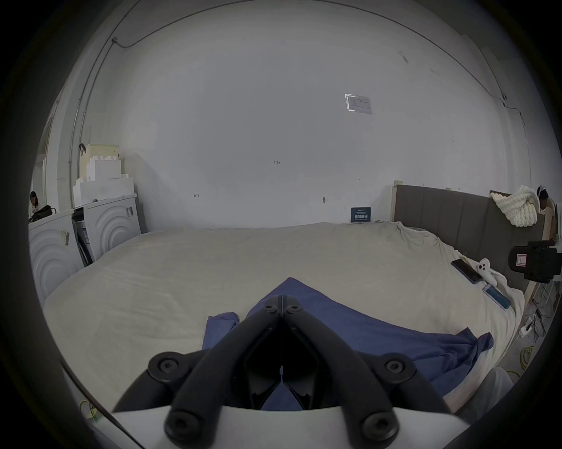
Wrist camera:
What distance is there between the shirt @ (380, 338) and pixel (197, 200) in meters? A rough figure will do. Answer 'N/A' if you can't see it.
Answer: About 1.35 m
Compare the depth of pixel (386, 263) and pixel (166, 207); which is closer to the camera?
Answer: Pixel (386, 263)
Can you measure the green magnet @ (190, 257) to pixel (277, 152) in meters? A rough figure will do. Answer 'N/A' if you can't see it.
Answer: N/A
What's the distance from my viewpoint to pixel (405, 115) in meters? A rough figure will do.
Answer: About 0.98 m
